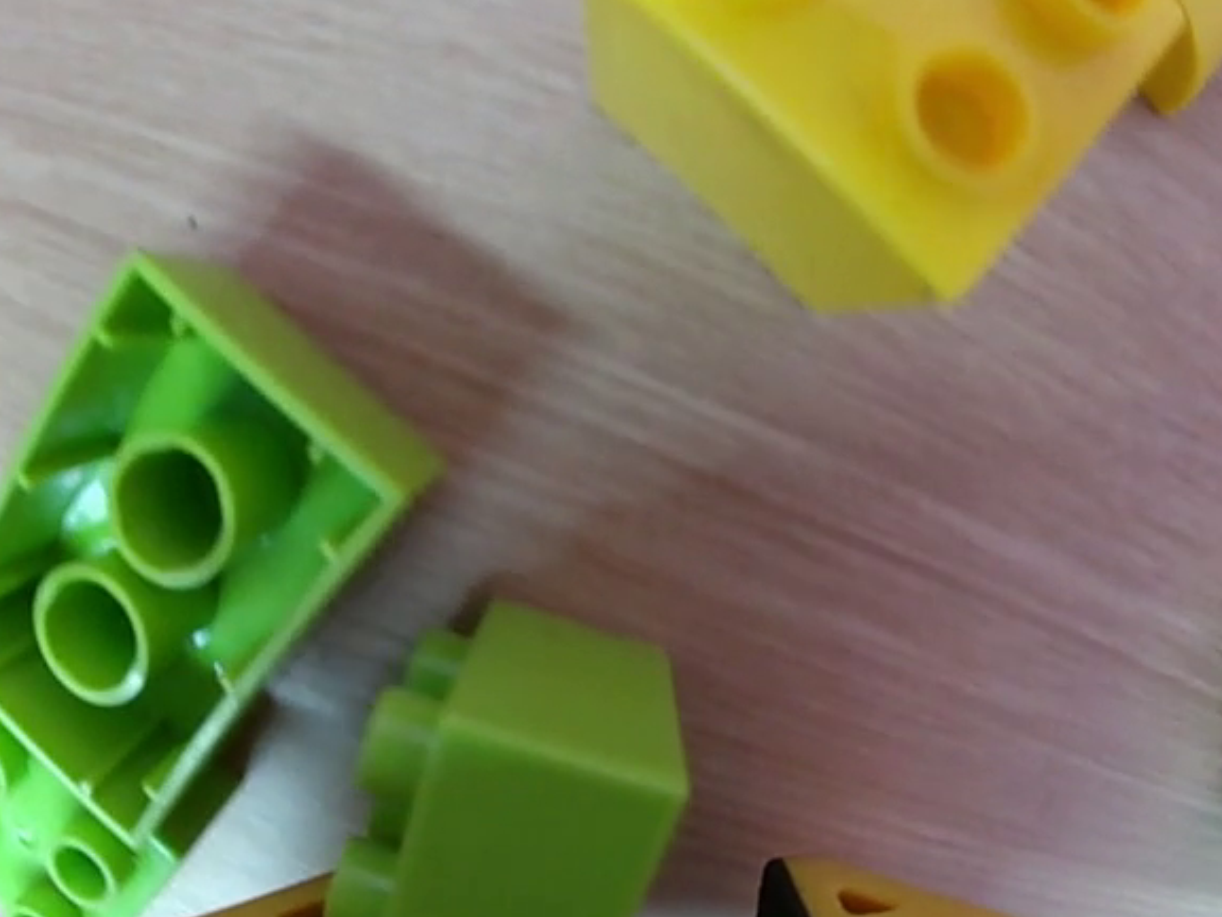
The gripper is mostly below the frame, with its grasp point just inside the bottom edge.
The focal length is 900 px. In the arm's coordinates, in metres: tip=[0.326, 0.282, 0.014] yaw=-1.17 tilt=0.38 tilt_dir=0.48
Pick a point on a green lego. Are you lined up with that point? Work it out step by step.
Green lego: pixel (525, 763)
Going straight down, the gripper lands at: (594, 904)
Offset right in the image ≈ -0.005 m
Offset up in the image ≈ 0.030 m
Image right, in the arm's axes = (cos(yaw), sin(yaw)) = (cos(-1.17), sin(-1.17)) = (0.390, -0.921)
Image up, in the arm's axes = (-sin(yaw), cos(yaw)) = (0.921, 0.390)
Move = offset right × image right + offset up × image up = -0.005 × (0.390, -0.921) + 0.030 × (0.921, 0.390) = (0.026, 0.016) m
Goal = tip + move = (0.326, 0.282) + (0.026, 0.016) = (0.352, 0.298) m
Length of the move = √(0.026² + 0.016²) = 0.031 m
Lined up (within 0.02 m)? 0.031 ≥ 0.02, so no
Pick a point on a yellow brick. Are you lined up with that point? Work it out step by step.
Yellow brick: pixel (866, 18)
Going straight down, the gripper lands at: (594, 904)
Offset right in the image ≈ 0.017 m
Offset up in the image ≈ 0.080 m
Image right, in the arm's axes = (cos(yaw), sin(yaw)) = (cos(-1.17), sin(-1.17)) = (0.390, -0.921)
Image up, in the arm's axes = (-sin(yaw), cos(yaw)) = (0.921, 0.390)
Move = offset right × image right + offset up × image up = 0.017 × (0.390, -0.921) + 0.080 × (0.921, 0.390) = (0.080, 0.016) m
Goal = tip + move = (0.326, 0.282) + (0.080, 0.016) = (0.406, 0.298) m
Length of the move = √(0.080² + 0.016²) = 0.082 m
Lined up (within 0.02 m)? 0.082 ≥ 0.02, so no
